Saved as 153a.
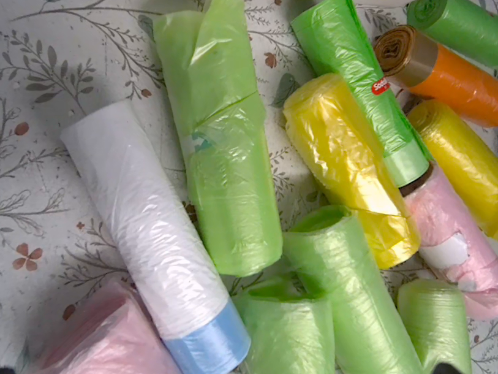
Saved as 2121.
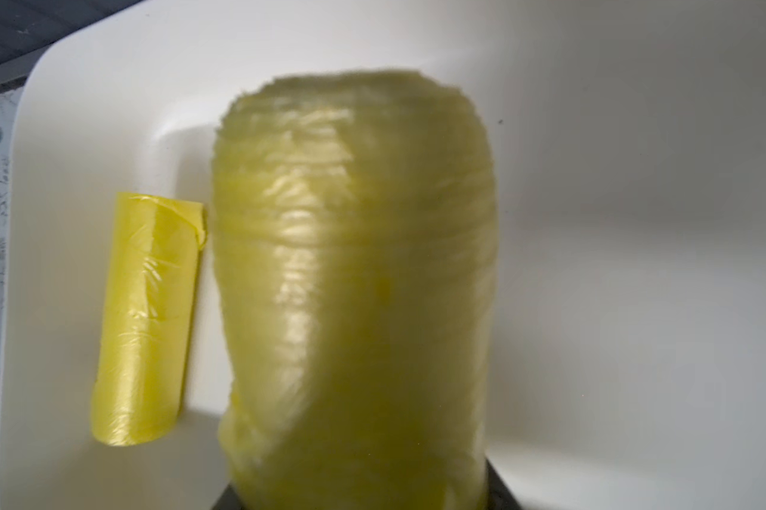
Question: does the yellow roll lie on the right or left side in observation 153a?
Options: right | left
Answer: right

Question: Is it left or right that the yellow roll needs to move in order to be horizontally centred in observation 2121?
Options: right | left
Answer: right

